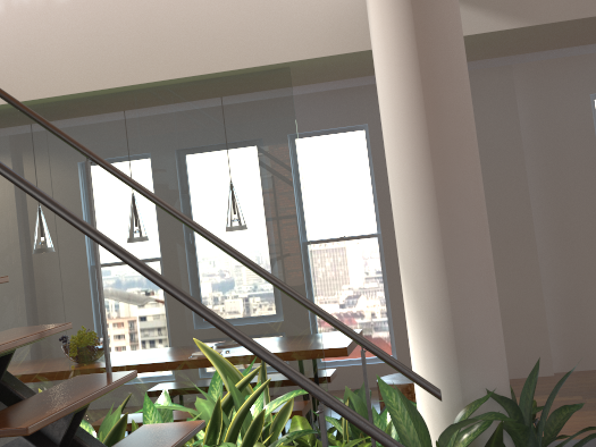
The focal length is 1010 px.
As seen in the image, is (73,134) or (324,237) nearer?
(73,134)

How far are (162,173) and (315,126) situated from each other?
463 centimetres

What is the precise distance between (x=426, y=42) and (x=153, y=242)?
1780 mm

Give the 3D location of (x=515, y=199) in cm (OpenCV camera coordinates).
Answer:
(186, -21, 871)

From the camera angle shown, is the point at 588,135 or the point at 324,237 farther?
the point at 324,237

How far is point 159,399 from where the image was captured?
4.10 meters

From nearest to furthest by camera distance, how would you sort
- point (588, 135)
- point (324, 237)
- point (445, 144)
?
1. point (445, 144)
2. point (588, 135)
3. point (324, 237)

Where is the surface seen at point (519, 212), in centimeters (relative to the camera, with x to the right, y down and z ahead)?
(189, -10, 872)

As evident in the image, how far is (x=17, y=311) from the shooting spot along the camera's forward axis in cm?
477

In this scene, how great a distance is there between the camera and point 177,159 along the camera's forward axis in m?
4.61

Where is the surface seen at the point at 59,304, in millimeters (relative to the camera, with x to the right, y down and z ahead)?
(-1118, 379, 4726)

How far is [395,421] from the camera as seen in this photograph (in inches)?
133

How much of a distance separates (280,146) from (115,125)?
2.61 ft

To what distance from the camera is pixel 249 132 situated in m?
4.54

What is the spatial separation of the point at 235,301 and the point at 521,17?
1.76m

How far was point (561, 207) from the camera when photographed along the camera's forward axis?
345 inches

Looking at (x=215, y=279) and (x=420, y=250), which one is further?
(x=215, y=279)

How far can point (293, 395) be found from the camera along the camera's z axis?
4034 mm

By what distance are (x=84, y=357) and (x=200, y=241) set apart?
780 mm

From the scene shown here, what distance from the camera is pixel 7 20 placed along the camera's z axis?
458 cm

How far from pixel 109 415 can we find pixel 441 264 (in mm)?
1724

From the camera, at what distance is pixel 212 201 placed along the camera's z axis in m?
4.58

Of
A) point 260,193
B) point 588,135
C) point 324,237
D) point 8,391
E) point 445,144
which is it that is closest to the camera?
point 8,391
